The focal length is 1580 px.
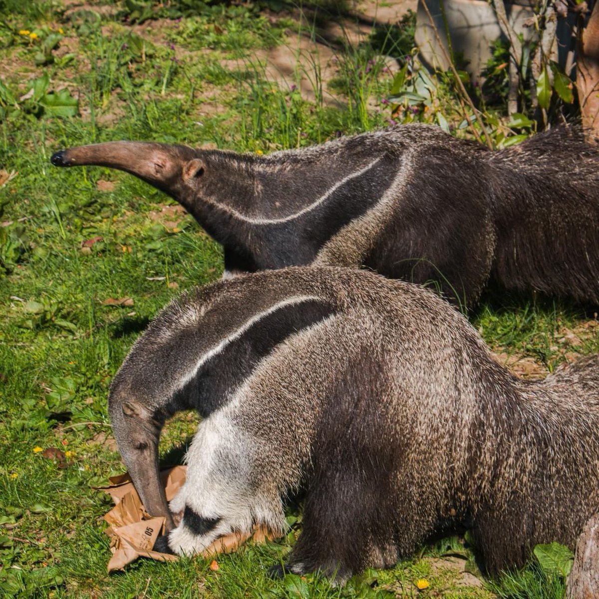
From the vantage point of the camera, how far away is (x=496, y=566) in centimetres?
812

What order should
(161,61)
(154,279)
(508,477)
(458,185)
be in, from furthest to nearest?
(161,61), (154,279), (458,185), (508,477)

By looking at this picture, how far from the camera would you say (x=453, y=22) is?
17594mm

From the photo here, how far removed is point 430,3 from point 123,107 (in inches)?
146

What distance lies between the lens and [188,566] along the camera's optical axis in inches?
348

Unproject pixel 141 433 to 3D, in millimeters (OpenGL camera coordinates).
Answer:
(-876, -741, -8711)

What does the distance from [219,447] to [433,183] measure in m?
4.11

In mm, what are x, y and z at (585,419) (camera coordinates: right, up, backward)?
(1454, -611, -8023)

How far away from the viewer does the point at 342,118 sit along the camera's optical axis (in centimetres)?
1673

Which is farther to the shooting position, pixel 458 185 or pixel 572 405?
pixel 458 185

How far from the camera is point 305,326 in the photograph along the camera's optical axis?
818 centimetres

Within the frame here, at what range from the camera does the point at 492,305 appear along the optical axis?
1315 centimetres

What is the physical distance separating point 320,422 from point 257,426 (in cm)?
33

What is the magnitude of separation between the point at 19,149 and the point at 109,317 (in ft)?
14.9

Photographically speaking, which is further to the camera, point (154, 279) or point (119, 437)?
point (154, 279)

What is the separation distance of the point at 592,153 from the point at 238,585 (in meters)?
4.88

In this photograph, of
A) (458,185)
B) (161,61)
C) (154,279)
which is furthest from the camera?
(161,61)

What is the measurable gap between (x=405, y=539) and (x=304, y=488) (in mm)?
1206

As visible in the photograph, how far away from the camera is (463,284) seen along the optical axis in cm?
1198

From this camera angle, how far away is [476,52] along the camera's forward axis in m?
17.8

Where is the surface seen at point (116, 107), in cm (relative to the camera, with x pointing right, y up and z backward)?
(-215, 226, -1853)

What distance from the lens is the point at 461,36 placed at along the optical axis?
17.7 metres

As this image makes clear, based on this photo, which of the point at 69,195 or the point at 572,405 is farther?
the point at 69,195
